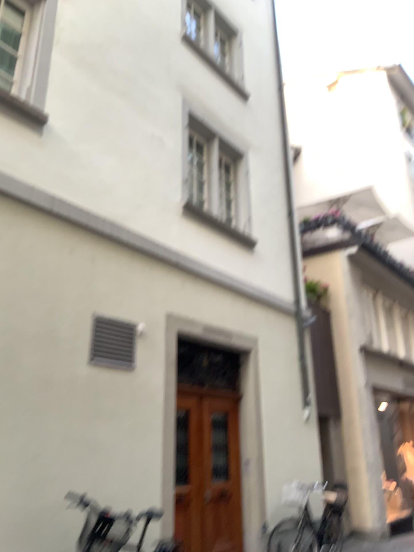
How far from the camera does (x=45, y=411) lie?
13.0ft

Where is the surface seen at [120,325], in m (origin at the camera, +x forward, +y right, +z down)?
(4.89, -0.91, 0.54)

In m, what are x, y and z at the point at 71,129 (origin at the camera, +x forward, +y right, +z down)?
(4.96, -1.45, -1.54)

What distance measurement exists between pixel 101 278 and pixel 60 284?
52 cm

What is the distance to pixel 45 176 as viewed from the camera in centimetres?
454

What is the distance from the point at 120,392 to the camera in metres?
4.66

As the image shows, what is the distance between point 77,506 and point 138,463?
822 mm

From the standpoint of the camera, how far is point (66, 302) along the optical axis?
4422 millimetres

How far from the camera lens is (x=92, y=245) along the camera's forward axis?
4832 millimetres

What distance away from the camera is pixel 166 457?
4969 millimetres

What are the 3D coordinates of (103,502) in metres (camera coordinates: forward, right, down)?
(4.21, -0.94, 2.06)

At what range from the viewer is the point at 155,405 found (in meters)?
4.99

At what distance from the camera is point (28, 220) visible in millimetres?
4270

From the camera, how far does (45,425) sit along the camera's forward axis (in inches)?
155
